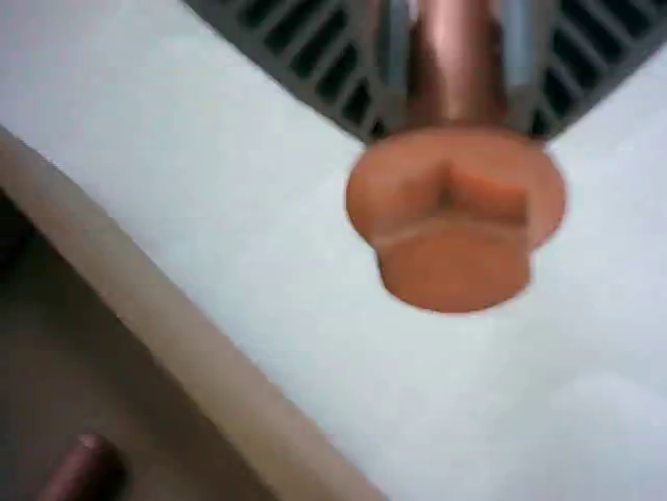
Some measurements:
[request] What distance separates point (x=2, y=408) from the camera (centimeters)?
[reply] Approximately 18.7 centimeters
